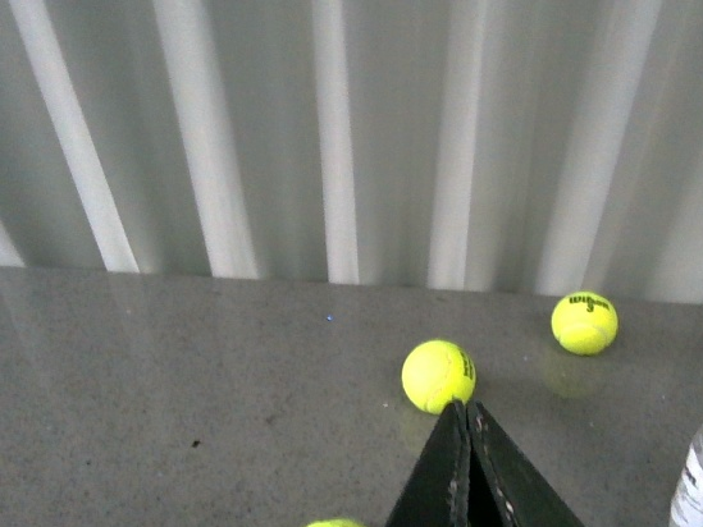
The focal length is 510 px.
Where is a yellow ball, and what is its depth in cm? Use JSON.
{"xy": [439, 371], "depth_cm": 44.7}
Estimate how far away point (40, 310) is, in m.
0.593
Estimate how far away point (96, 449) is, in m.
0.423
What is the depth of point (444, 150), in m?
0.581
